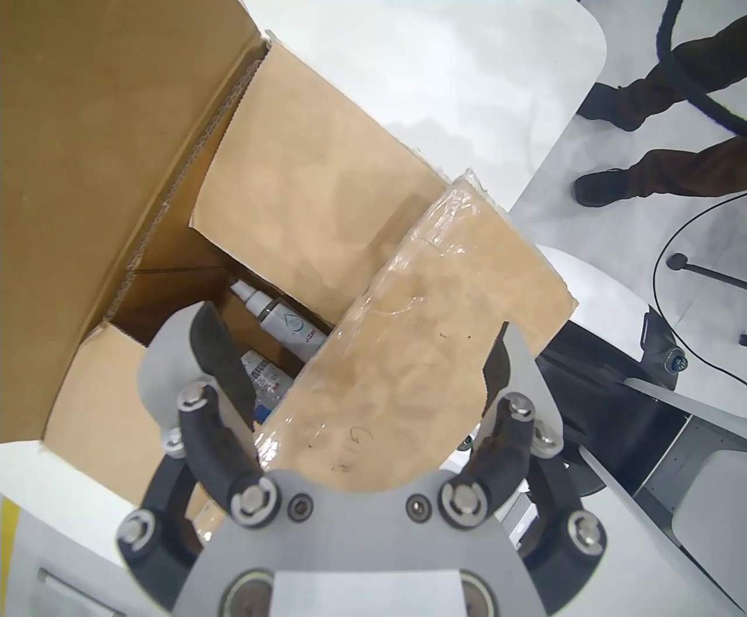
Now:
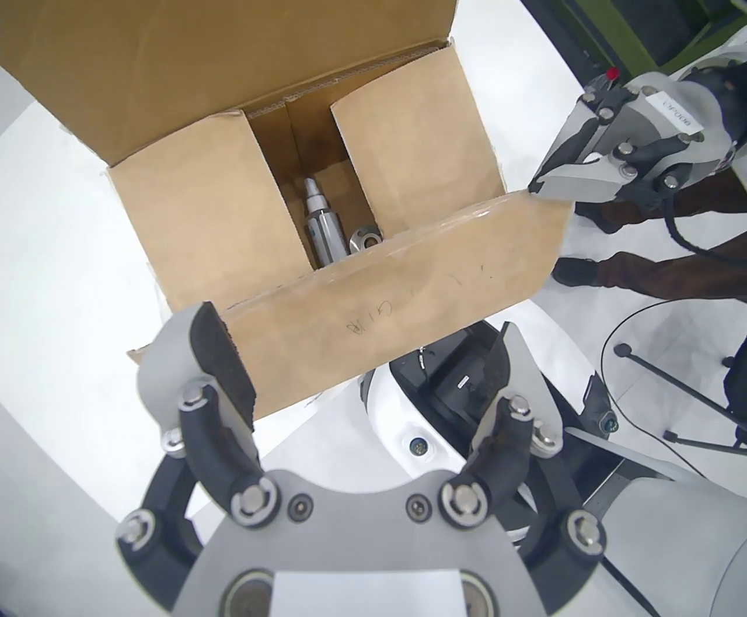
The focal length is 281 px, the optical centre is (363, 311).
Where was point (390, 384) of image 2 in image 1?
hidden
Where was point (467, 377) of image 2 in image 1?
hidden
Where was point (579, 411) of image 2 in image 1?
[638, 358]
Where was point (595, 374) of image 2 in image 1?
[650, 309]
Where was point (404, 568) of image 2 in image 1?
on the gripper
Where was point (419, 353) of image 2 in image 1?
hidden
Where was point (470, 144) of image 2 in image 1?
[372, 142]
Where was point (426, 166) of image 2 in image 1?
[322, 197]
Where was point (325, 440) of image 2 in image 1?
hidden
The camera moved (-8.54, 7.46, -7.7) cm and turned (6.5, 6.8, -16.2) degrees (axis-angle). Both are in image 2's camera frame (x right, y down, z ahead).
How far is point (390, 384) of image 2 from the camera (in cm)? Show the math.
Match in image 1: hidden, so can't triangulate
Depth ≈ 73.7 cm
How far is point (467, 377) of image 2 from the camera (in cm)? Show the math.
Match in image 1: hidden, so can't triangulate
Depth ≈ 80.6 cm
